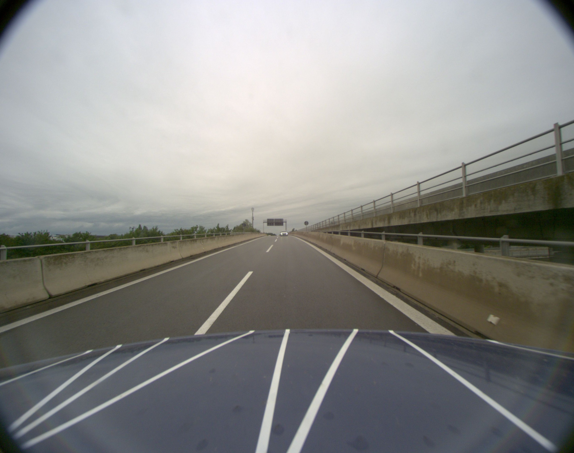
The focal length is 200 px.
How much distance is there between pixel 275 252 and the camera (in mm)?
13839

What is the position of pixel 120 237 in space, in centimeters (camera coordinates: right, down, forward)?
(-3539, 182, 4245)

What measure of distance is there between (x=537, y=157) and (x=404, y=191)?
5313 millimetres

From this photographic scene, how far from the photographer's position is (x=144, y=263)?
8124mm

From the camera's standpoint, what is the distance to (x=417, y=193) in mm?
8842

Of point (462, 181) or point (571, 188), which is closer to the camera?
point (571, 188)

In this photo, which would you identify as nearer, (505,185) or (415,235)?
(505,185)

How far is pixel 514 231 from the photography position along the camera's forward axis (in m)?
8.05

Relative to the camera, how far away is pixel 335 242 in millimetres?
10846

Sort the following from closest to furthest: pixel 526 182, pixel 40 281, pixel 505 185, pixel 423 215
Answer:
pixel 40 281 < pixel 526 182 < pixel 505 185 < pixel 423 215

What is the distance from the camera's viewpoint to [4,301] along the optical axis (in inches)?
162

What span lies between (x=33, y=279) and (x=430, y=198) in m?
14.3

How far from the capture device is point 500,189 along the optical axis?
669 cm

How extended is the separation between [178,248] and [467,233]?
1495cm

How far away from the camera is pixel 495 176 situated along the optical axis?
695 centimetres

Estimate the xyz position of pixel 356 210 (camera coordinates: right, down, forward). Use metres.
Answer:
(5.76, -1.58, 17.03)

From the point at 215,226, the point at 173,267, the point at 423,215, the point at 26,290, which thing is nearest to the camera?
the point at 26,290

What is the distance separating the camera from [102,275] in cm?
629

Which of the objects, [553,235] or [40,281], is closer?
[40,281]

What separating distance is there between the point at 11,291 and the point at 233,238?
58.4 ft

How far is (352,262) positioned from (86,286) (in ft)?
27.5

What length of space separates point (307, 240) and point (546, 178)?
59.6ft

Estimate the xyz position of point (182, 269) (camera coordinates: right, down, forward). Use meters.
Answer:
(-4.72, 1.82, 8.97)
